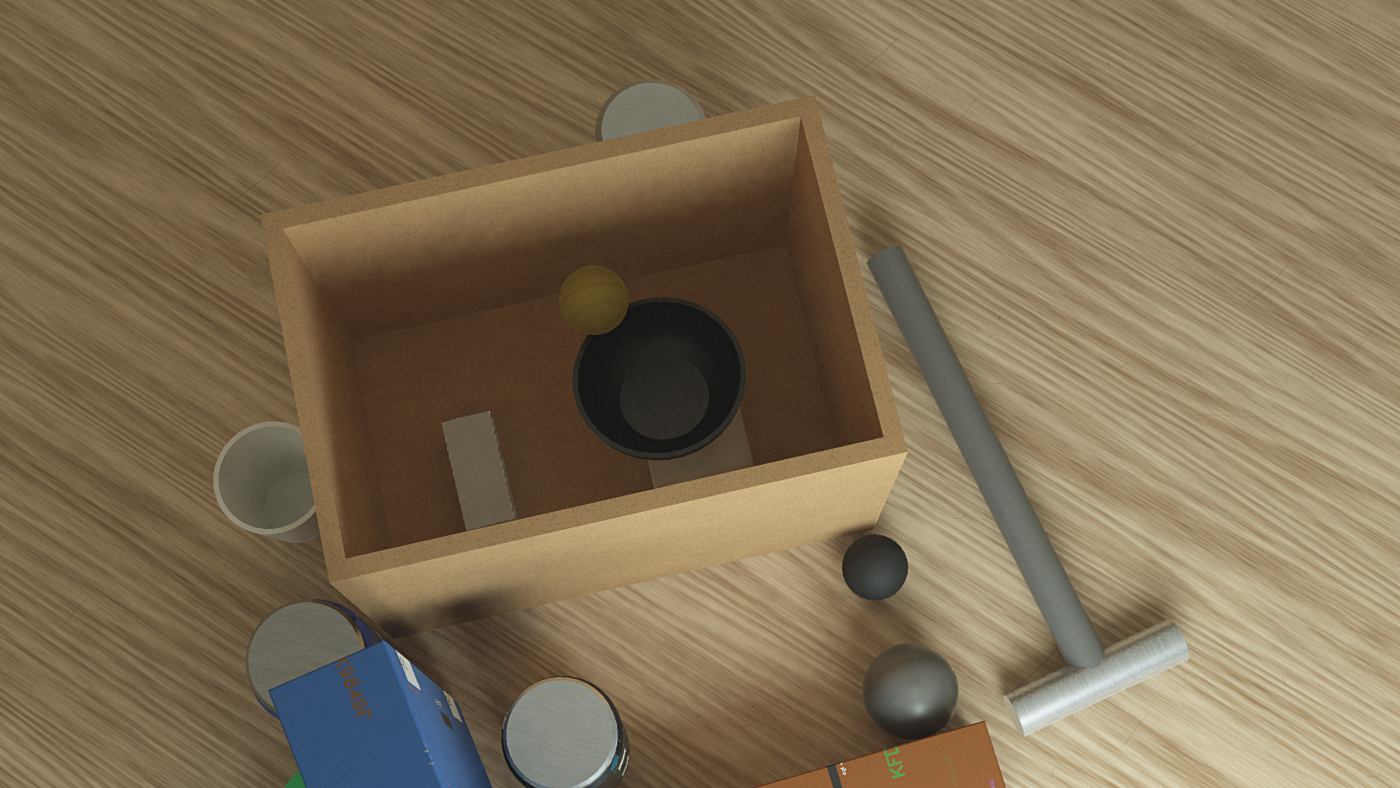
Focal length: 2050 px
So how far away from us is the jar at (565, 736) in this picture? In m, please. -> About 1.10 m.
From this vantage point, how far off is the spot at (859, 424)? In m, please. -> About 1.13 m.
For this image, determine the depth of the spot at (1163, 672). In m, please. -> About 1.24 m.
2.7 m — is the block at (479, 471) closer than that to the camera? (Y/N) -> Y.
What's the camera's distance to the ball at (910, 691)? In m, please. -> About 1.18 m.
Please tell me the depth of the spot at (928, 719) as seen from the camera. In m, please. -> About 1.18 m.
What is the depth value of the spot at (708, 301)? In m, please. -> About 1.29 m.
